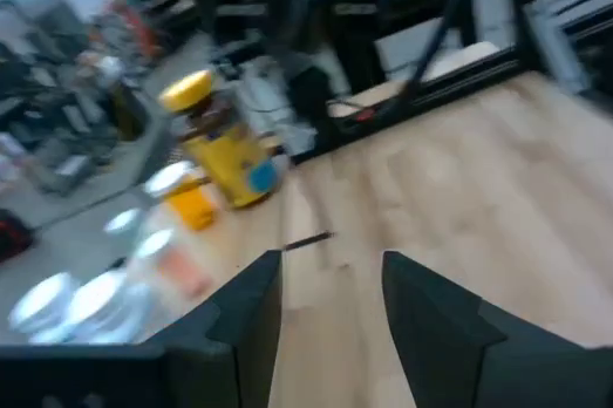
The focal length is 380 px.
Q1. Camera view: the yellow-capped bottle at (218, 162) left or right of the gripper?
A1. Left

Q2. From the fingertips, how far forward (along the gripper axis) is the yellow-capped bottle at (218, 162), in metres? Round it.
A2. 0.26 m

